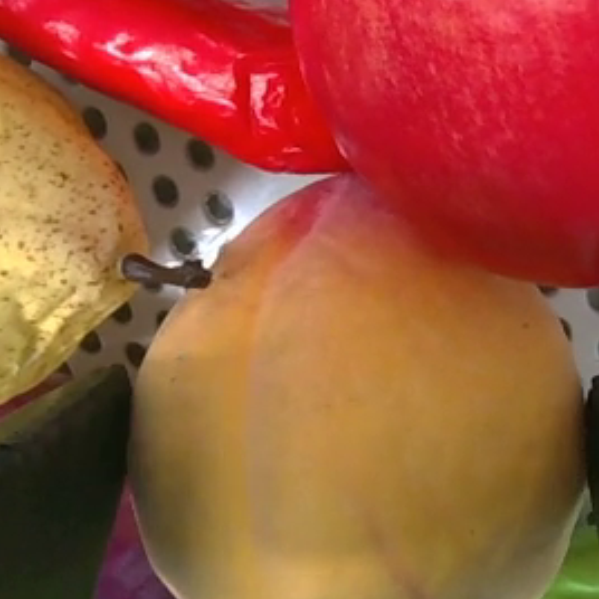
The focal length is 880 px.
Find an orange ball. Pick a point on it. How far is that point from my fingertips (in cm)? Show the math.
Where the fingertips would meet: pixel (351, 393), depth ≈ 14.9 cm
Orange ball: pixel (354, 466), depth ≈ 11.4 cm
Forward = object depth - fingertip depth = 11.4 - 14.9 = -3.5 cm
Right of the fingertips ≈ 0.2 cm
Down from the fingertips ≈ 0.5 cm
Total distance = √(forward² + right² + down²) = √((-3.5)² + 0.2² + 0.5²) = 3.5 cm
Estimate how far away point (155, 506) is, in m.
0.128
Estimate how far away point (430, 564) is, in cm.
11.5
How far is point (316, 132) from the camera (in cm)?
14.8
